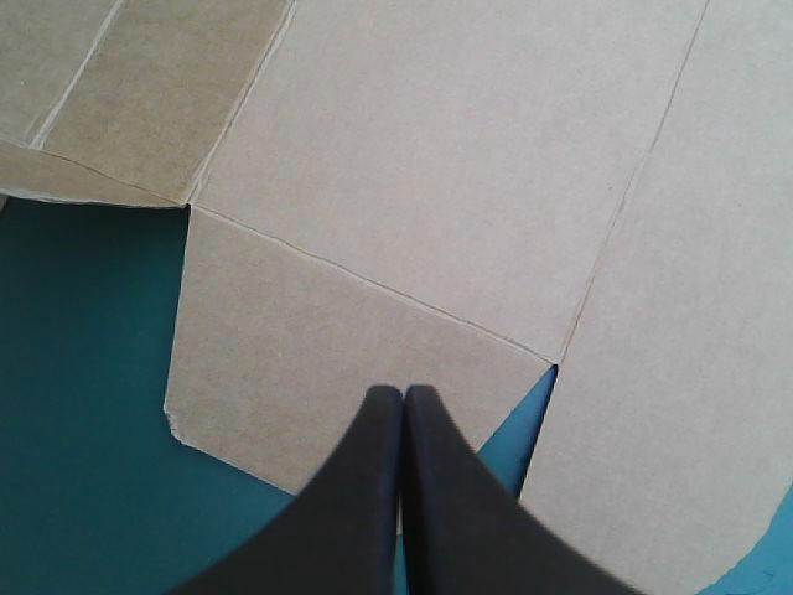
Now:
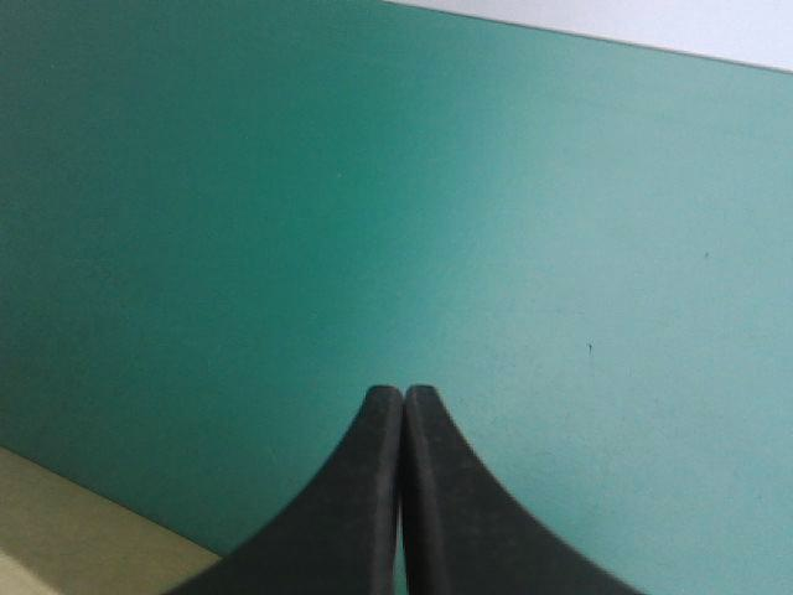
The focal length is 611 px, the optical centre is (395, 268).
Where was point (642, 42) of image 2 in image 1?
out of view
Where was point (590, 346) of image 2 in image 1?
out of view
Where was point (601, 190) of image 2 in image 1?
out of view
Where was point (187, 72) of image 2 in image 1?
out of view
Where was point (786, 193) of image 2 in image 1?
out of view
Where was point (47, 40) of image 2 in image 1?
out of view
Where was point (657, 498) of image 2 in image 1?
out of view
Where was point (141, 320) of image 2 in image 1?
out of view
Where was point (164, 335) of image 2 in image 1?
out of view
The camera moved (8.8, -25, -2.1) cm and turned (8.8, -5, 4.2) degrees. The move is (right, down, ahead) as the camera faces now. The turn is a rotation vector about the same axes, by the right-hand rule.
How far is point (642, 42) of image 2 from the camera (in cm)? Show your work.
Same point in image 1: out of view, so can't triangulate
Estimated depth ≈ 42.9 cm
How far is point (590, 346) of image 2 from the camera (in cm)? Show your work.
Same point in image 1: out of view, so can't triangulate
Estimated depth ≈ 36.2 cm
